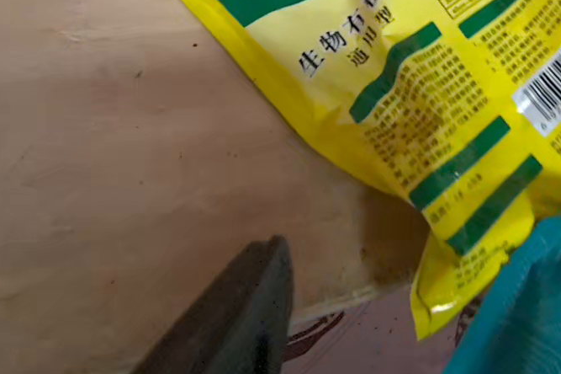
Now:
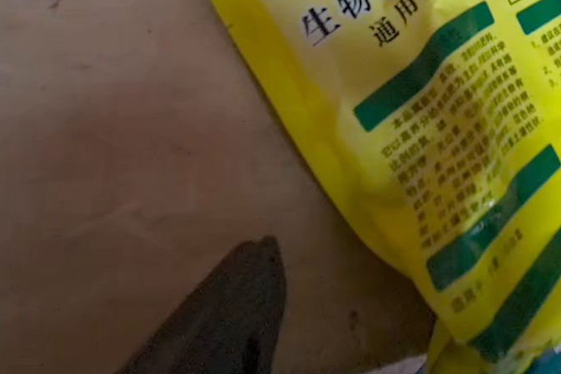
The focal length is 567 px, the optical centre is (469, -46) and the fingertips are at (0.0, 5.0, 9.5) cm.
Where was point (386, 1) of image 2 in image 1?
[357, 36]
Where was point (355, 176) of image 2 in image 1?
[351, 154]
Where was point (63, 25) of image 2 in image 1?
[145, 86]
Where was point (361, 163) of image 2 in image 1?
[353, 145]
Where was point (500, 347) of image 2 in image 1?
[467, 244]
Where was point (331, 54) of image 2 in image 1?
[322, 79]
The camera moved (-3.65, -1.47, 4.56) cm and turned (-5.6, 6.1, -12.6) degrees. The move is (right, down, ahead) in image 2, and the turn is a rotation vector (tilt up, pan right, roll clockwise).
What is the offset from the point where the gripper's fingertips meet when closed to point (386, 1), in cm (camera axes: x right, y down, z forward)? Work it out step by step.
In image 1: (357, 36)
Lens distortion: small
Without the rotation = (357, 36) rotated by (5.6, -6.1, 12.6) degrees = (285, -52)
Disparity in x = 285 − 386 = -101 px
Pixels from centre = 285 − 469 = -184 px
Depth = (focal length × move right − pixels from centre × move ahead) / disparity = (567 × (-3.65) − (-184) × 4.56) / (-101) = (-2069.55 − (-839.04)) / (-101) = -1230.51 / (-101) = 12.2 cm
Right of the camera = (x − centre x) × depth / focal length = (386 − 469) × 12.2 / 567 = -1.8 cm
Down from the camera = (y − centre y) × depth / focal length = (1 − (-46)) × 12.2 / 567 = 1.0 cm
Offset = (right, down, depth) − fingertips = (-1.8, 1.0, 12.2) − (0.0, 5.0, 9.5) = (-1.8, -4.0, 2.7) cm
Would the fingertips close on that exact spot? no
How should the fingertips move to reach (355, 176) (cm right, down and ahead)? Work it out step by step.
In image 1: (351, 154)
Lens distortion: small
Without the rotation = (351, 154) rotated by (5.6, -6.1, 12.6) degrees = (255, 62)
Disparity in y = 62 − 176 = -114 px
Pixels from centre = 62 − (-46) = 108 px
Depth = (focal length × move down − pixels from centre × move ahead) / disparity = (567 × (-1.47) − 108 × 4.56) / (-114) = (-833.49 − 492.48) / (-114) = -1325.97 / (-114) = 11.6 cm
Right of the camera ≈ -2.3 cm
Down from the camera ≈ 4.3 cm
Offset = (right, down, depth) − fingertips = (-2.3, 4.3, 11.6) − (0.0, 5.0, 9.5) = (-2.3, -0.7, 2.1) cm
Would the fingertips close on that exact spot? no
